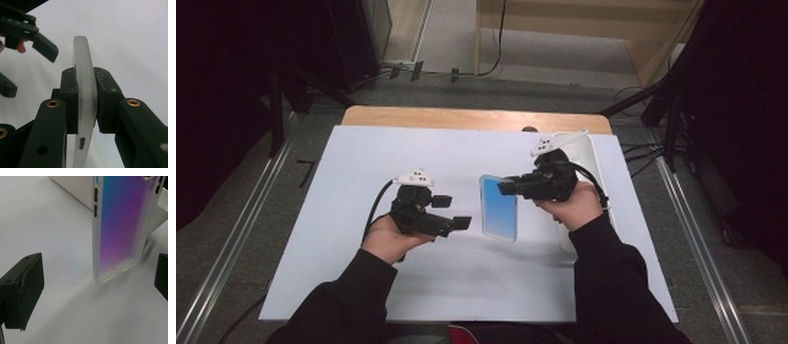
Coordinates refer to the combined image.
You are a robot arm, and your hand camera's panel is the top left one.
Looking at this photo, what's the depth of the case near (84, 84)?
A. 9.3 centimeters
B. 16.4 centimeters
A
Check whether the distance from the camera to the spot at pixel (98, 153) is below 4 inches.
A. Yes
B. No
B
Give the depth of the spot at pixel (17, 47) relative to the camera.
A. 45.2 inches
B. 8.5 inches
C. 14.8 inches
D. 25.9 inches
B
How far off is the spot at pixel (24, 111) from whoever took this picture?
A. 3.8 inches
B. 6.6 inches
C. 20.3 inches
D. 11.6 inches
D
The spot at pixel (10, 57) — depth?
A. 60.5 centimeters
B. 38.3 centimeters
B
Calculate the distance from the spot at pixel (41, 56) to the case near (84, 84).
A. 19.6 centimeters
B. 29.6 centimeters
B
